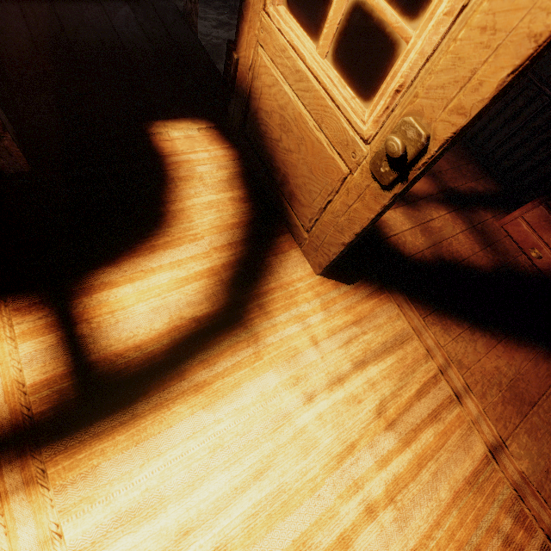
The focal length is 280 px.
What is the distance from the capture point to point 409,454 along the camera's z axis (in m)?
1.69

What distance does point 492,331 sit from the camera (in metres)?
2.37

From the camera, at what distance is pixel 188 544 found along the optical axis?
1236 mm

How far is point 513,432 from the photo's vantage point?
201cm

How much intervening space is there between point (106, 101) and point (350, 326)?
8.58 feet

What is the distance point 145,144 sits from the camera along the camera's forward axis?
2176 millimetres

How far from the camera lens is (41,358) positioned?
1384 mm

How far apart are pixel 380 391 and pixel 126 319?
164 centimetres

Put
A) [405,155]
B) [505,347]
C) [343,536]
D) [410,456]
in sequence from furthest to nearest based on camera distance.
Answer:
[505,347] > [410,456] > [343,536] > [405,155]

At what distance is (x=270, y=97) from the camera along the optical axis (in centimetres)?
181

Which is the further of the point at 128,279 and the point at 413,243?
the point at 413,243

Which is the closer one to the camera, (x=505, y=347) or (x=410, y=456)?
(x=410, y=456)

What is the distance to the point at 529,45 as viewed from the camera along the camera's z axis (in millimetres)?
768

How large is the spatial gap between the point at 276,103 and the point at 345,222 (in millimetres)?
910

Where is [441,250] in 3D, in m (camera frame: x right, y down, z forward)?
(1.58, -0.24, 2.63)

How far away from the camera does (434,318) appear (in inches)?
88.6

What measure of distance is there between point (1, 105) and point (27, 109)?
0.15 m

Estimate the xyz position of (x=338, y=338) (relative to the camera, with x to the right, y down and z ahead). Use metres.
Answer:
(0.43, 0.43, 1.88)

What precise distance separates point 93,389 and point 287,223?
5.25 feet

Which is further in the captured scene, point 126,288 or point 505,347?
point 505,347

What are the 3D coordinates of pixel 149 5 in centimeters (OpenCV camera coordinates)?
(-136, -291, 297)

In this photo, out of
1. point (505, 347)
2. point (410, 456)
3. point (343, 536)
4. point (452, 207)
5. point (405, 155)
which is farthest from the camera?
point (452, 207)

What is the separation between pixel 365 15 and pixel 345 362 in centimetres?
254
